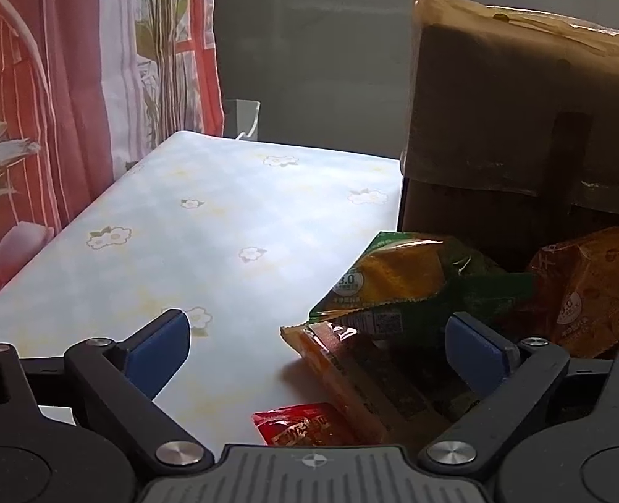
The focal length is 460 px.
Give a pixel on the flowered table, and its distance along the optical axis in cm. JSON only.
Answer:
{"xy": [201, 224], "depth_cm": 45.2}

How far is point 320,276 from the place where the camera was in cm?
39.3

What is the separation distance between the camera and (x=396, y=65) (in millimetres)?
1478

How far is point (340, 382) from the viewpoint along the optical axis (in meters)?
0.27

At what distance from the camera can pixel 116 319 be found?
0.34 meters

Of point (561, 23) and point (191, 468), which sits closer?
point (191, 468)

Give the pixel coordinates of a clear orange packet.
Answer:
[362,372]

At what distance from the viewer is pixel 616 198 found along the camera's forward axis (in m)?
0.28

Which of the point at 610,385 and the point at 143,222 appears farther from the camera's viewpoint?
the point at 143,222

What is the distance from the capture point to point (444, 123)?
0.30 metres

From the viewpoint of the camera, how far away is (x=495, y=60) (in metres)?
0.26

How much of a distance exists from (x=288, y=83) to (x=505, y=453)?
5.226 feet

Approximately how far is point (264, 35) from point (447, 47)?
1.33m

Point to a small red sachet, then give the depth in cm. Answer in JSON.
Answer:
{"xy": [306, 424], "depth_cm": 26.1}

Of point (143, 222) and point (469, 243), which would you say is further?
point (143, 222)

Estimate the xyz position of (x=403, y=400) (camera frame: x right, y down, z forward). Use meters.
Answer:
(0.053, 0.087, 0.254)

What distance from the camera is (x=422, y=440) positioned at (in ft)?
0.77

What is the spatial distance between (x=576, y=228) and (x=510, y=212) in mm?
55

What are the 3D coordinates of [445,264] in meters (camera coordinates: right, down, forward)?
(0.080, 0.009, 0.267)

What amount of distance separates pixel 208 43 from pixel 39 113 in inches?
19.04
